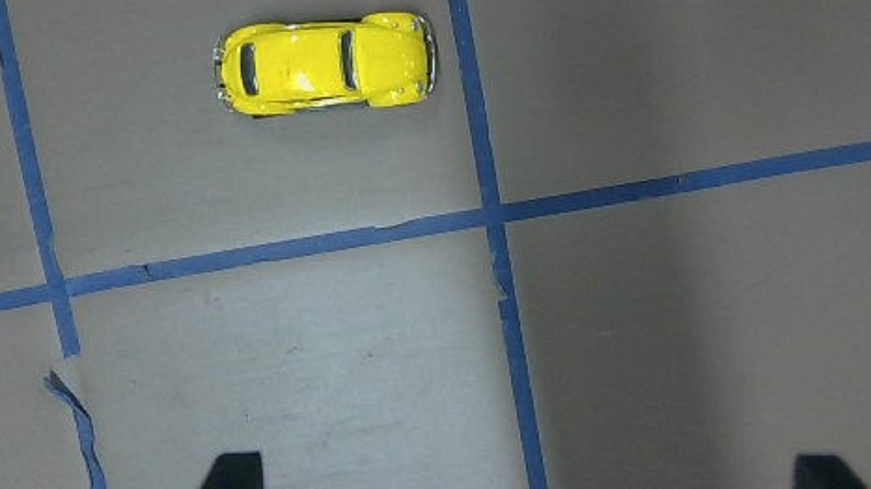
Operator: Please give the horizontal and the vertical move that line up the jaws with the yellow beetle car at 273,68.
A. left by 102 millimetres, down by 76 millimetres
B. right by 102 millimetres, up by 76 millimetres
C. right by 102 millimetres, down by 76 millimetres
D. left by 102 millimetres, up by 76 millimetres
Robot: D
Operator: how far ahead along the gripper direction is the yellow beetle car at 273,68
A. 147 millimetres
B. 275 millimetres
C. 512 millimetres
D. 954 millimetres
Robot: B
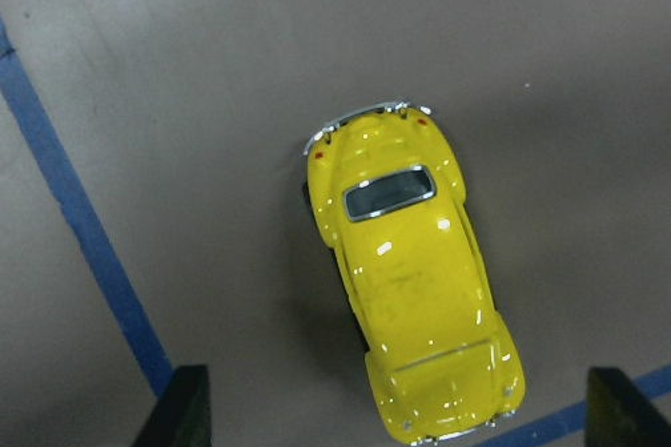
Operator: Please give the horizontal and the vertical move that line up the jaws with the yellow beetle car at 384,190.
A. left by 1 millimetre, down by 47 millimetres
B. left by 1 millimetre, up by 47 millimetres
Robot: B
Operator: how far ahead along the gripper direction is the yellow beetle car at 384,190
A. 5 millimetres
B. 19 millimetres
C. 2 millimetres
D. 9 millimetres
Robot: B
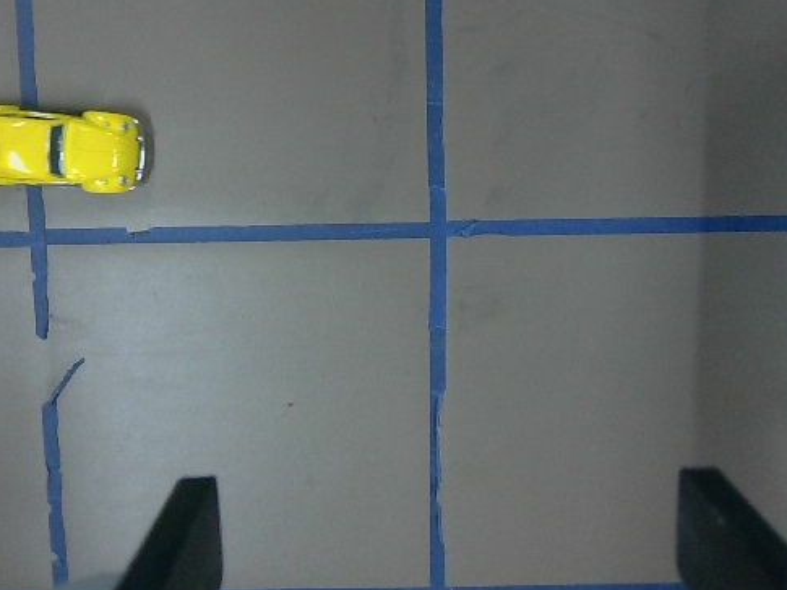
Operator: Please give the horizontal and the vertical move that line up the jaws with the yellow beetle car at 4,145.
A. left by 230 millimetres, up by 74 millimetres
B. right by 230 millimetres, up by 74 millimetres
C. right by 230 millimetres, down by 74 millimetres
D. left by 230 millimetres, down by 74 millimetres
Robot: A
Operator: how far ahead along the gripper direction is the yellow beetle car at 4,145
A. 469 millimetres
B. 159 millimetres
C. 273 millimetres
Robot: C
